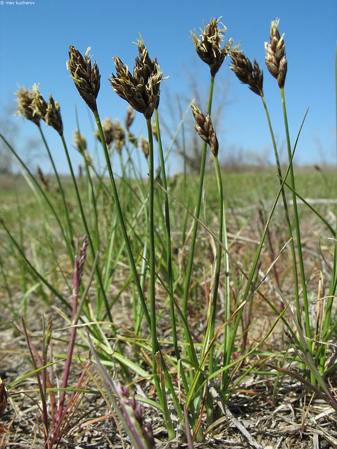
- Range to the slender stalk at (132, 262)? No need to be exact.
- The camera is separated from the slender stalk at (132, 262) by 10 cm.
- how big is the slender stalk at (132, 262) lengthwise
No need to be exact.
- The estimate for the length of the slender stalk at (132, 262) is 7 cm.
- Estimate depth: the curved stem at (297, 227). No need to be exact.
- The depth of the curved stem at (297, 227) is 12 cm.
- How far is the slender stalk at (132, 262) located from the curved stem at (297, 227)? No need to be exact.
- In the real scene, the slender stalk at (132, 262) and the curved stem at (297, 227) are separated by 4 cm, point to point.
